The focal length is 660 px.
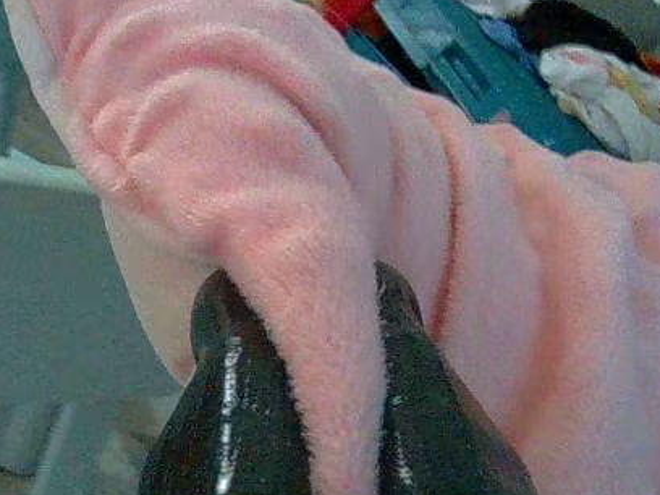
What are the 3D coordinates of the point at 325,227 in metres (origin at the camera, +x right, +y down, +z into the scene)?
(-0.001, -0.002, 0.075)

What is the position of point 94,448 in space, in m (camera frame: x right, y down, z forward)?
(-0.208, 0.179, 0.558)

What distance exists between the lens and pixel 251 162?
3.36 inches

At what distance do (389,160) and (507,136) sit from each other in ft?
0.171

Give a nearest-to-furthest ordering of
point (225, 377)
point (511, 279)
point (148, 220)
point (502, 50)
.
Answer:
point (225, 377) → point (148, 220) → point (511, 279) → point (502, 50)

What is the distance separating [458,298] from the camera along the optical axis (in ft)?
0.371

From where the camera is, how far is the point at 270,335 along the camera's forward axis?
67 millimetres

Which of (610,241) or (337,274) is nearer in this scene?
(337,274)

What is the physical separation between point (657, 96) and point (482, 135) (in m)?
1.014

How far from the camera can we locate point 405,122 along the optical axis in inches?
4.92

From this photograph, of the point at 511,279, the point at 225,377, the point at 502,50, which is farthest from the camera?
the point at 502,50

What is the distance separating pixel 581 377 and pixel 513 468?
0.164 ft

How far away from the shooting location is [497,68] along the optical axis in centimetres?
102.7

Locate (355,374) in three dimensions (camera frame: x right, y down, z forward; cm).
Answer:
(0.2, 1.2, 6.4)

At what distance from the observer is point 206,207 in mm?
82

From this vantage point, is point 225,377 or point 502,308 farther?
point 502,308

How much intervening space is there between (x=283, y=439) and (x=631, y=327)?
0.269 feet

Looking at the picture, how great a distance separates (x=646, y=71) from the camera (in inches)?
43.19

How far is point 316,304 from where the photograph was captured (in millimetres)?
67

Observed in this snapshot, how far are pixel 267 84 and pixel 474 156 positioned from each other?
0.166 feet

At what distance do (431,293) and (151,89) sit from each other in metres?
0.058

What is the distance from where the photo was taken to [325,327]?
0.216 ft

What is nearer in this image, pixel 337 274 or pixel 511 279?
pixel 337 274
